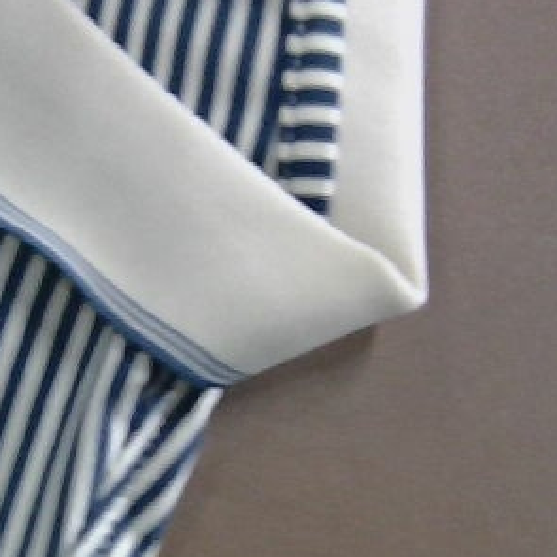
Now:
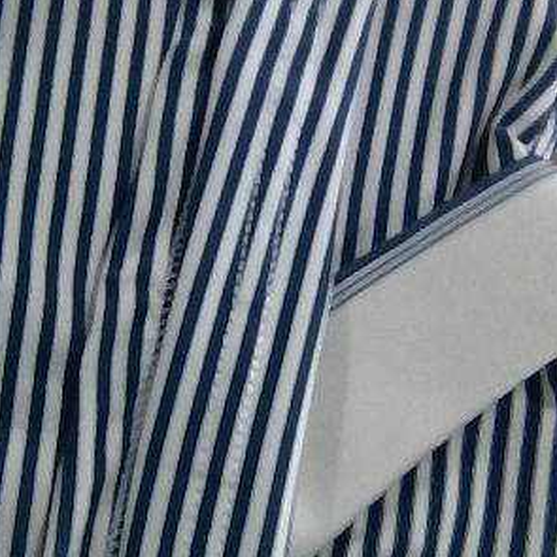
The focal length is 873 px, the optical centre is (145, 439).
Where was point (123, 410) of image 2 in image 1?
out of view
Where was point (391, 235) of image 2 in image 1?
out of view
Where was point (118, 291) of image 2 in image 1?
out of view
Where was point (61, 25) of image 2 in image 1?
out of view
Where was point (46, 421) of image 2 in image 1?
out of view
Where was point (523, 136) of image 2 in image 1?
out of view
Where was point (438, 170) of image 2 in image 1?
out of view
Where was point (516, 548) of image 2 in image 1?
out of view
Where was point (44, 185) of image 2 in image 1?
out of view
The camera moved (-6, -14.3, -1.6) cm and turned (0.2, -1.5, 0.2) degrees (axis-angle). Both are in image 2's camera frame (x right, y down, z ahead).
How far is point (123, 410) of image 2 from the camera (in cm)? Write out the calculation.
Same point in image 1: out of view, so can't triangulate
Depth ≈ 17.8 cm
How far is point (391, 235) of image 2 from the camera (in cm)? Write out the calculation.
Same point in image 1: out of view, so can't triangulate
Depth ≈ 19.1 cm
